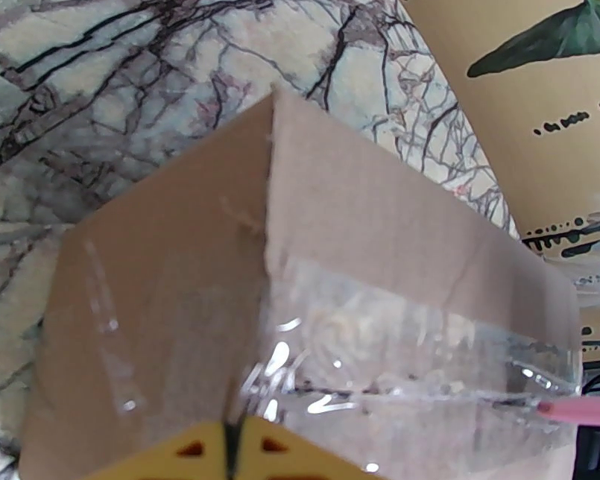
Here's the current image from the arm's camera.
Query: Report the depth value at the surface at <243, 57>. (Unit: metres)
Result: The camera is 0.328 m from the surface at <243, 57>.
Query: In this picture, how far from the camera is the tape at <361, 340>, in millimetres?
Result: It's roughly 113 mm from the lens.
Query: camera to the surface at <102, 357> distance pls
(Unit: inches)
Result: Somewhere near 5.6 in.
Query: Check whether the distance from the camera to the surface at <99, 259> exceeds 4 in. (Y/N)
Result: Y
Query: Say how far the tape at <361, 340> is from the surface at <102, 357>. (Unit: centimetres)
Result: Looks like 8.1 cm.
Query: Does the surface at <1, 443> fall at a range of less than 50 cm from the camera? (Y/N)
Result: Y
